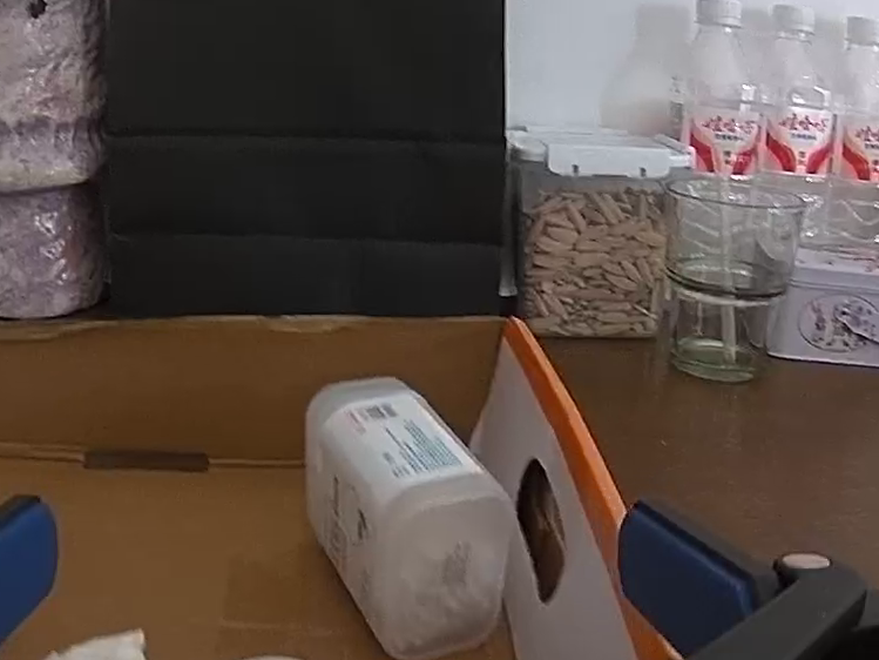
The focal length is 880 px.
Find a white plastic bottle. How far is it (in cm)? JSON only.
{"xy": [404, 509], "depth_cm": 25.2}
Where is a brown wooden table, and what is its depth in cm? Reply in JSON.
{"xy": [870, 509], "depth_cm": 33.7}
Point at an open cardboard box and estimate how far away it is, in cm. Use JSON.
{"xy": [163, 377], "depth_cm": 38.2}
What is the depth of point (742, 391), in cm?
46.7
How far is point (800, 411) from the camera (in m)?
0.440
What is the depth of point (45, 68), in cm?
54.3
